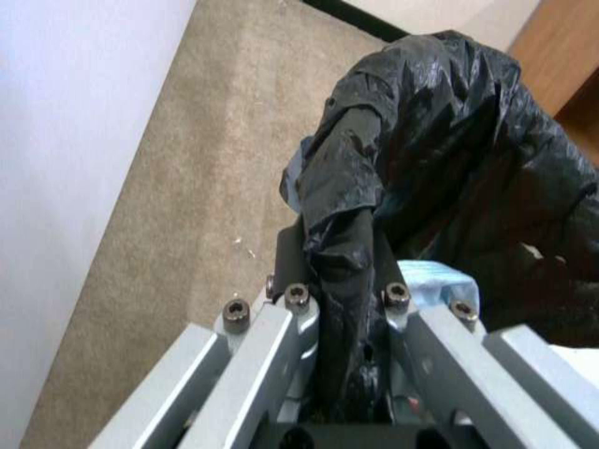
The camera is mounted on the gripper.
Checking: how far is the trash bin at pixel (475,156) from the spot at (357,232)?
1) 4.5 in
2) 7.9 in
1)
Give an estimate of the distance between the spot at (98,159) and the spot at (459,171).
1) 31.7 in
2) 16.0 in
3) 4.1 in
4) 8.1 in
2)
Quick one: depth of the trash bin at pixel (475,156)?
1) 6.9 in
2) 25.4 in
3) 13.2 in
1)
